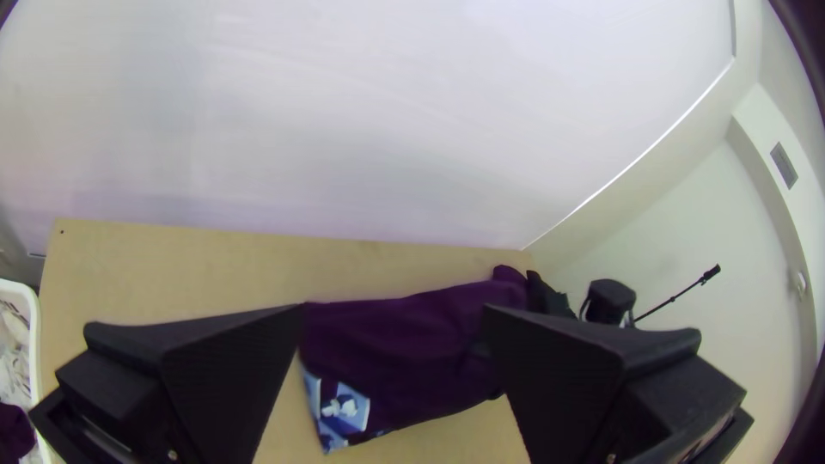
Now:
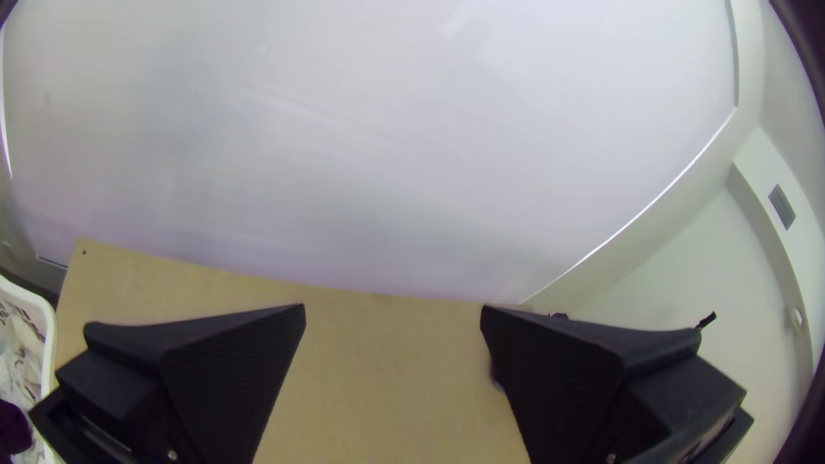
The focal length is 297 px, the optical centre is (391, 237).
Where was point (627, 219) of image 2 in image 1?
[626, 163]
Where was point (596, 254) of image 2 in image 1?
[596, 199]
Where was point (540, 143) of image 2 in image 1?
[529, 76]
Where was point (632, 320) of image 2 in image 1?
[634, 270]
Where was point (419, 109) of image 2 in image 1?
[394, 43]
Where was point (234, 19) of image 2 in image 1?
out of view
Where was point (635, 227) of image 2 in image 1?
[634, 172]
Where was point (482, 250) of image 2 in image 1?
[476, 193]
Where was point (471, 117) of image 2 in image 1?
[451, 49]
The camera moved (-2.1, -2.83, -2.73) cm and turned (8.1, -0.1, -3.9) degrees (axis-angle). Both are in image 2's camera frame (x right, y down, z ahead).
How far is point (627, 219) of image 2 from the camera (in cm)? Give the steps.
Same point in image 1: (626, 163)
Lens distortion: too large to triangulate
Estimated depth ≈ 88.4 cm
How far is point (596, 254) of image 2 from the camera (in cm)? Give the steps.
Same point in image 1: (596, 199)
Lens distortion: too large to triangulate
Estimated depth ≈ 105.3 cm
